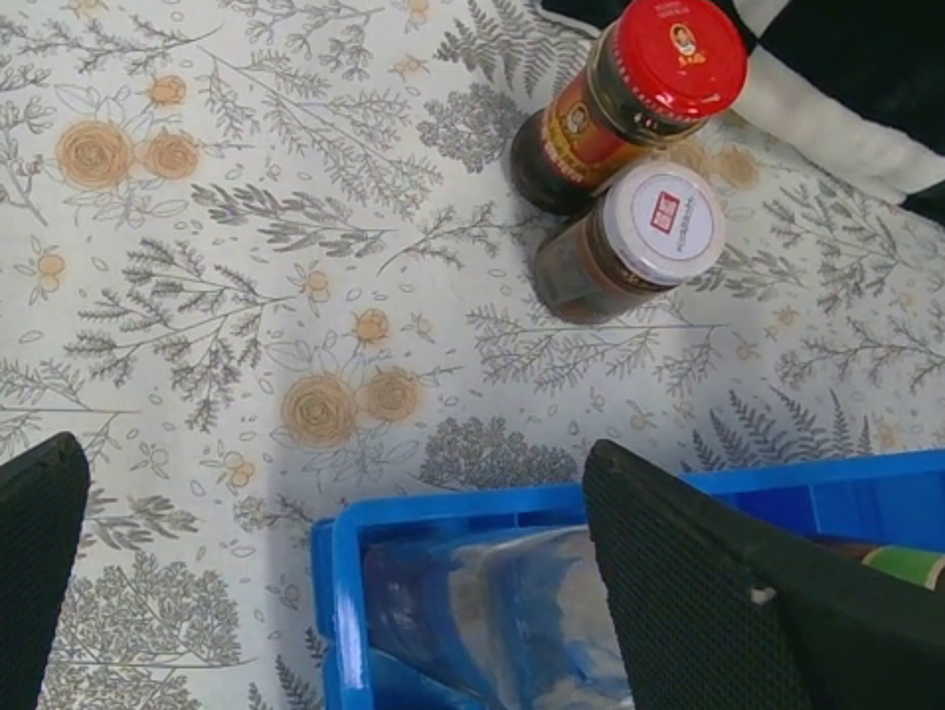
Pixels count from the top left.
- Sideways adjustment for the cap at x=663, y=216? Measure in inches. Digits only. Use signs: + is right.
= 6
- I need to line up with the red lid at x=681, y=48. How far sideways? Measure in inches. Digits only. Count right as positive.
= 6
